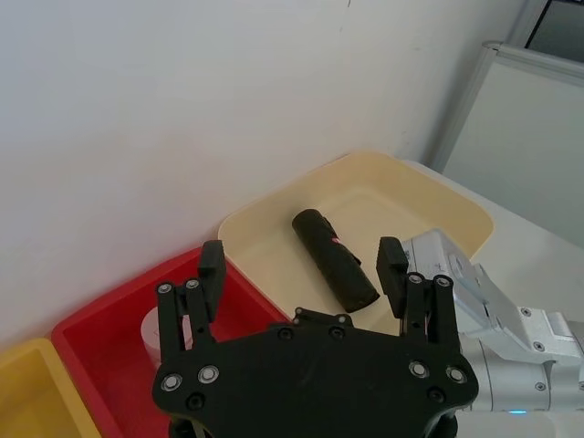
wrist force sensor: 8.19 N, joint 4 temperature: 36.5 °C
Q: In three-dimensional space, how far apart are the cream tray seen at <439, 196> and the point seen at <335, 259>? [cm]
A: about 20.8 cm
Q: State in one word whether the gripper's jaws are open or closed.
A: Open
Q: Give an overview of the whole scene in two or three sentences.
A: A black two-fingered gripper reaches over a row of yellow, red and cream trays set against a pale wall. The cream tray holds a dark cylindrical object with a small red mark, and a whitish translucent round item sits in the red tray. Part of a white robot arm is visible on the right.
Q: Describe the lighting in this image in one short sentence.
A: The lighting is soft and fairly even, with slightly dim areas near the corners.
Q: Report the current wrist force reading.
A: 8.19 N
Q: Which one is closer to the lens, the point seen at <335, 259> or the cream tray seen at <439, 196>, in this image?
A: the point seen at <335, 259>
